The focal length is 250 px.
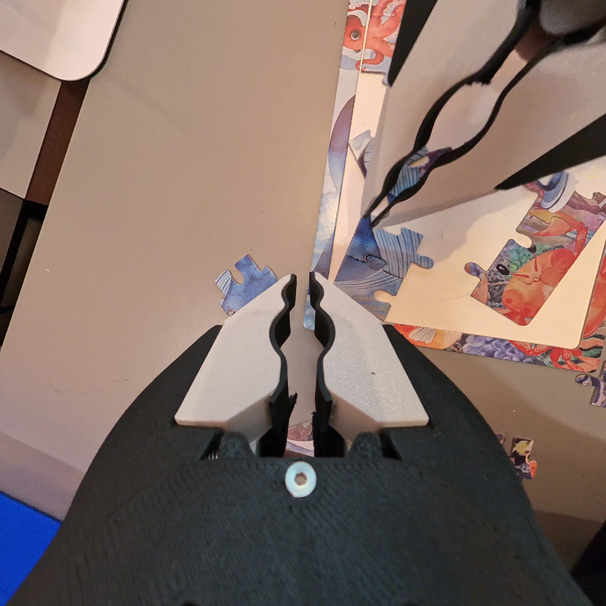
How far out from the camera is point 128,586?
0.038m

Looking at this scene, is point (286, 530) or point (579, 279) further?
point (579, 279)

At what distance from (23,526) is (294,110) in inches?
15.56

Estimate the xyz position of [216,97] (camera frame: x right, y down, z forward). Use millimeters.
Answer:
(-63, -149, 184)

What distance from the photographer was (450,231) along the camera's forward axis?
0.603 ft

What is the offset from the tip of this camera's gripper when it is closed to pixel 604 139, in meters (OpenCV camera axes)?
(0.092, -0.035, -0.074)

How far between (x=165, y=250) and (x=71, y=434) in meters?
0.180

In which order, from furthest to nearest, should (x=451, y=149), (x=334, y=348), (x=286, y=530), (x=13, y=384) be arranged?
(x=13, y=384), (x=451, y=149), (x=334, y=348), (x=286, y=530)

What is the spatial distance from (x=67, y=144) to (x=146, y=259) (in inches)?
4.12

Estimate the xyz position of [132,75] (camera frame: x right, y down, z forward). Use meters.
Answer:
(-0.125, -0.166, 0.186)

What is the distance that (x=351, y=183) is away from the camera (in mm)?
185

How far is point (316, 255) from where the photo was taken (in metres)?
0.191

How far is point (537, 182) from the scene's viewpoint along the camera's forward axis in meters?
0.177

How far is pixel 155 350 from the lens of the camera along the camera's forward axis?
0.206m

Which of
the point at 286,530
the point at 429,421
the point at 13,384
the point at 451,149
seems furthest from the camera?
the point at 13,384

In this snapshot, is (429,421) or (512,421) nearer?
(429,421)

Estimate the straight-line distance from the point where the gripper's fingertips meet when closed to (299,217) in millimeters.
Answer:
62

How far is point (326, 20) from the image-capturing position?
0.175 meters

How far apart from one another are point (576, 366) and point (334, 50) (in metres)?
0.285

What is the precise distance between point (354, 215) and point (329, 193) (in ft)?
0.081

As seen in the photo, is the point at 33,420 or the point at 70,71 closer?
the point at 70,71

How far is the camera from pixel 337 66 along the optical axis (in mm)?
178

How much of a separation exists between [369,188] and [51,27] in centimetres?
26.0

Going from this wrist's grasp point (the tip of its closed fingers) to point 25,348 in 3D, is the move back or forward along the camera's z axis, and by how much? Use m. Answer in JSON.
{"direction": "forward", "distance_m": 0.061}

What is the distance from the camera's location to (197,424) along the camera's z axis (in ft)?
0.206

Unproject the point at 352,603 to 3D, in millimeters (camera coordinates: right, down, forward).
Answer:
(7, 43, 36)

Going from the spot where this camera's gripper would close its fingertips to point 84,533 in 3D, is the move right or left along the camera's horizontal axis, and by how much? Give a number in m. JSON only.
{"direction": "left", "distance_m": 0.039}
